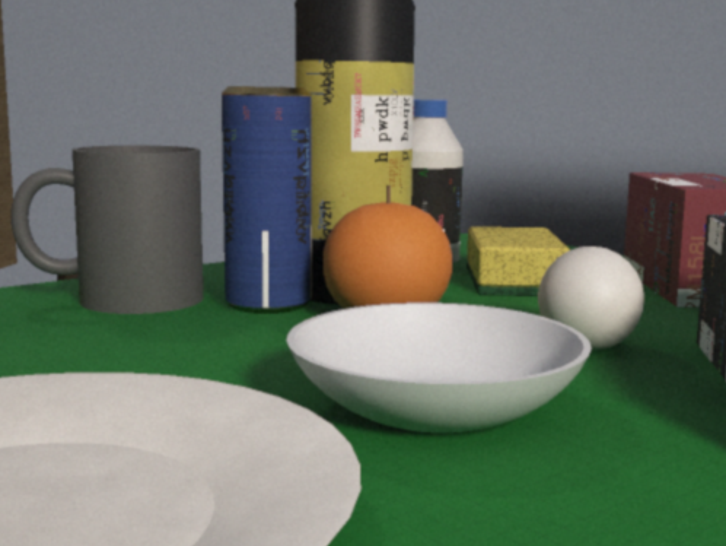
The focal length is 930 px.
Query: What's the depth of the bottle at [354, 53] in this frame?
A: 91.2 centimetres
B: 244.0 centimetres
C: 55.7 centimetres
D: 149.2 centimetres
Result: C
Query: In this picture, how far from the camera is the mug at [126, 227]?
A: 209.5 centimetres
B: 55.1 centimetres
C: 107.4 centimetres
Result: B
Query: How far does the sponge at [510, 259] lie from the point of view of this shot?
A: 61.2 centimetres
B: 116.7 centimetres
Result: A
Query: does pixel [563, 505] exceed 23 centimetres in distance from the camera
A: Yes
B: No
Result: A
Query: Of the two, the can at [266, 197] and pixel [219, 278], which is closest to the camera?
A: the can at [266, 197]
B: pixel [219, 278]
Result: A
Query: I'd like to know the distance between the sponge at [510, 259] and pixel [279, 170].
A: 23.9 centimetres
B: 17.0 centimetres
C: 33.8 centimetres
D: 12.0 centimetres
Result: B
Query: The can at [266, 197] and the bottle at [354, 53]: distance?
A: 18.9 centimetres
B: 10.2 centimetres
Result: B
